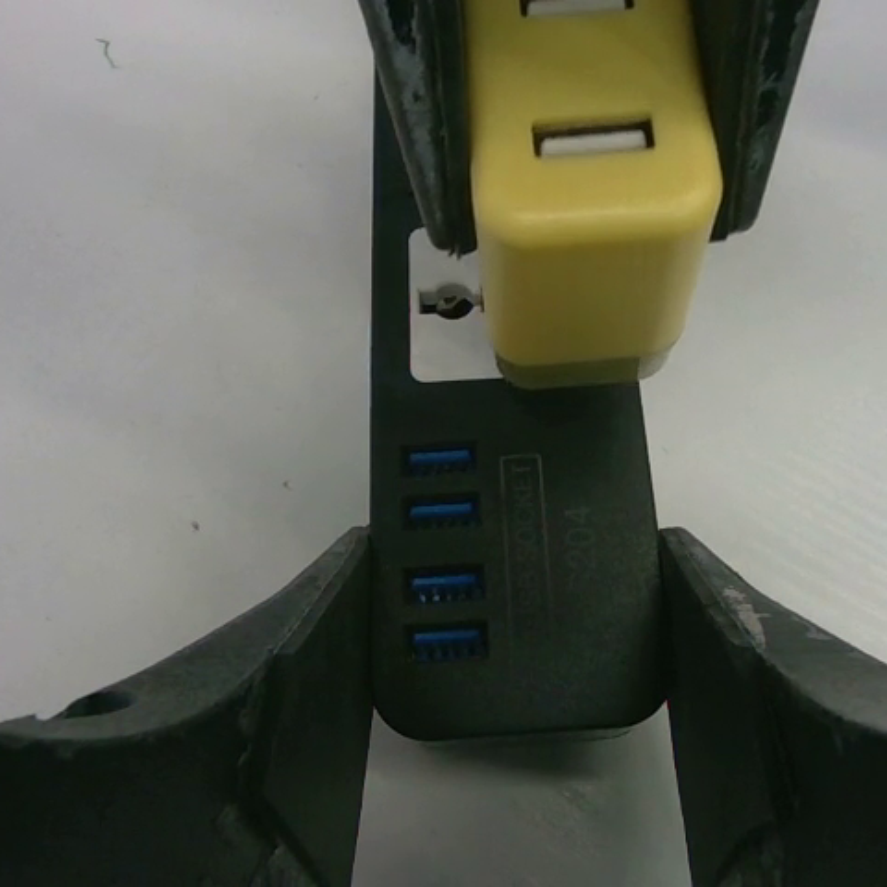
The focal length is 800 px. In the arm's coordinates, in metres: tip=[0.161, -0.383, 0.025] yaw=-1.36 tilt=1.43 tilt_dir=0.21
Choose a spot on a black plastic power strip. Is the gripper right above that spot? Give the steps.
Black plastic power strip: at (581, 619)
Spot straight below the gripper: (525, 546)
Offset right in the picture ≈ 0.009 m
Offset up in the picture ≈ -0.019 m
Picture right, in the arm's axes = (cos(yaw), sin(yaw)) = (cos(-1.36), sin(-1.36)) = (0.209, -0.978)
Picture up, in the arm's axes = (-sin(yaw), cos(yaw)) = (0.978, 0.209)
Move = offset right × picture right + offset up × picture up = 0.009 × (0.209, -0.978) + (-0.019) × (0.978, 0.209) = (-0.017, -0.013) m
Goal = tip + move = (0.161, -0.383) + (-0.017, -0.013) = (0.144, -0.396) m
Length of the move = √((-0.017)² + (-0.013)²) = 0.021 m
Lined up (within 0.02 m)? 0.021 ≥ 0.02, so no
